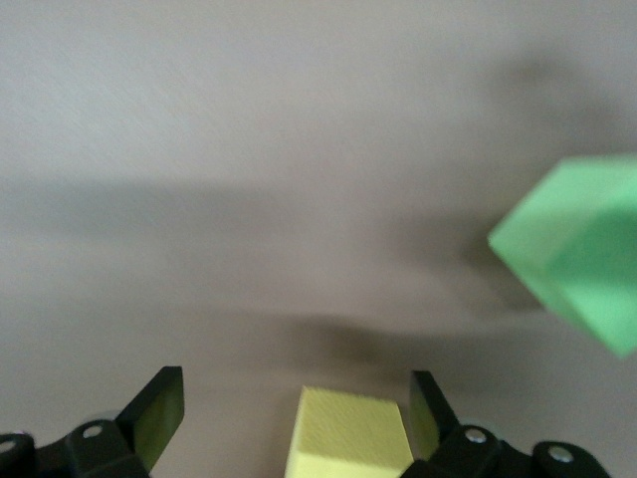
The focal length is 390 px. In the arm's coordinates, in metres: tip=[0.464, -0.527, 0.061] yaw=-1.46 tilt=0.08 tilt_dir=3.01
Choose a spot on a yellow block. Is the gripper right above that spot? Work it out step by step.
Yellow block: pixel (348, 436)
Going straight down, the gripper lands at: (306, 329)
Offset right in the image ≈ 0.023 m
Offset up in the image ≈ -0.039 m
Image right, in the arm's axes = (cos(yaw), sin(yaw)) = (cos(-1.46), sin(-1.46)) = (0.111, -0.994)
Image up, in the arm's axes = (-sin(yaw), cos(yaw)) = (0.994, 0.111)
Move = offset right · image right + offset up · image up = 0.023 · (0.111, -0.994) + (-0.039) · (0.994, 0.111) = (-0.036, -0.027) m
Target = tip + move = (0.464, -0.527) + (-0.036, -0.027) = (0.428, -0.554) m
Length of the move = √((-0.036)² + (-0.027)²) = 0.045 m
Lined up (within 0.02 m)? 0.045 ≥ 0.02, so no
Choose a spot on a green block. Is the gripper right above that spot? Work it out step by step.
Green block: pixel (578, 253)
Going straight down, the gripper lands at: (306, 329)
Offset right in the image ≈ 0.118 m
Offset up in the image ≈ 0.055 m
Image right, in the arm's axes = (cos(yaw), sin(yaw)) = (cos(-1.46), sin(-1.46)) = (0.111, -0.994)
Image up, in the arm's axes = (-sin(yaw), cos(yaw)) = (0.994, 0.111)
Move = offset right · image right + offset up · image up = 0.118 · (0.111, -0.994) + 0.055 · (0.994, 0.111) = (0.068, -0.111) m
Target = tip + move = (0.464, -0.527) + (0.068, -0.111) = (0.532, -0.638) m
Length of the move = √(0.068² + (-0.111)²) = 0.130 m
Lined up (within 0.02 m)? 0.130 ≥ 0.02, so no
